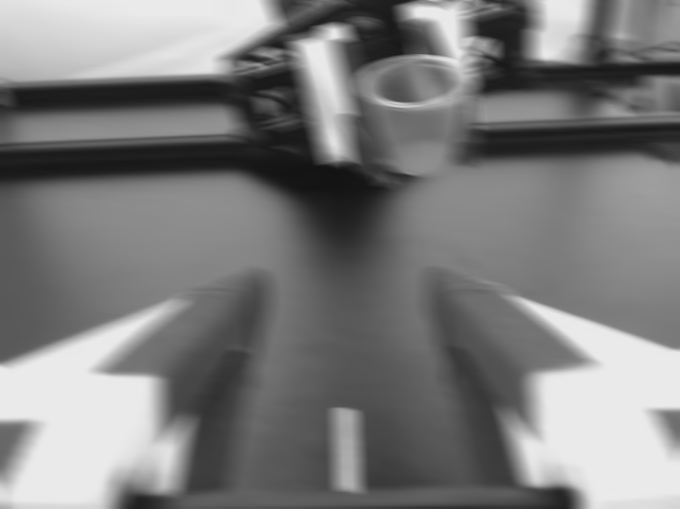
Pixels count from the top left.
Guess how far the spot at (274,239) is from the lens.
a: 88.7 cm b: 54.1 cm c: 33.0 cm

b: 54.1 cm

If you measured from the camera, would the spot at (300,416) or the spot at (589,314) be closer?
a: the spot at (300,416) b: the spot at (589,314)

a: the spot at (300,416)

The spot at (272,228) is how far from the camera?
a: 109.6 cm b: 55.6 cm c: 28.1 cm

b: 55.6 cm

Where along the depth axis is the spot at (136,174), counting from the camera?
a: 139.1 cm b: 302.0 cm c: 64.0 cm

c: 64.0 cm

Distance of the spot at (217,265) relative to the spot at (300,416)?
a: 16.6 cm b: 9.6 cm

a: 16.6 cm

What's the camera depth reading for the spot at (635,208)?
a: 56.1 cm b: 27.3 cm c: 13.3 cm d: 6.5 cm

a: 56.1 cm

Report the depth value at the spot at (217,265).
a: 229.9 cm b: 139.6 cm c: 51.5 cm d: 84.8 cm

c: 51.5 cm

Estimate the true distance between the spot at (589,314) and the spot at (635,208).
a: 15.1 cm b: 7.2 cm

a: 15.1 cm

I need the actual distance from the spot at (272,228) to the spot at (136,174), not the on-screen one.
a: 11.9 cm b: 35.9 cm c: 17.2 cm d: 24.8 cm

c: 17.2 cm

